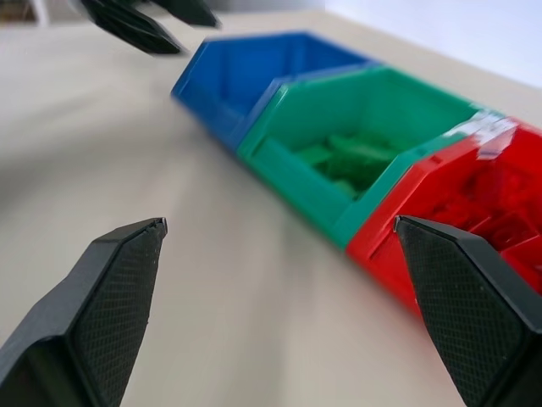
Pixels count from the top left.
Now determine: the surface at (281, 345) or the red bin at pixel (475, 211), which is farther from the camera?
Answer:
The red bin at pixel (475, 211)
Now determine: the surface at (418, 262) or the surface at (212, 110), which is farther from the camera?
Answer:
The surface at (212, 110)
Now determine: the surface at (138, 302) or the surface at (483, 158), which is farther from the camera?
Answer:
The surface at (483, 158)
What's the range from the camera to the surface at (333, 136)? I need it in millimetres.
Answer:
290 mm
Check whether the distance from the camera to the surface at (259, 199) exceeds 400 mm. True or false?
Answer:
False
